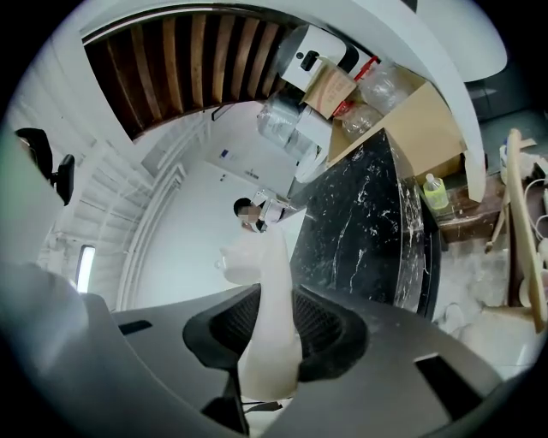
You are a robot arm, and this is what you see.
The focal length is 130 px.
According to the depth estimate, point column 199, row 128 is 7 ft from the camera.
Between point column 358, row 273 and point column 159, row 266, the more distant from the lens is point column 159, row 266.
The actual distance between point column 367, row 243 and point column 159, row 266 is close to 10 ft.
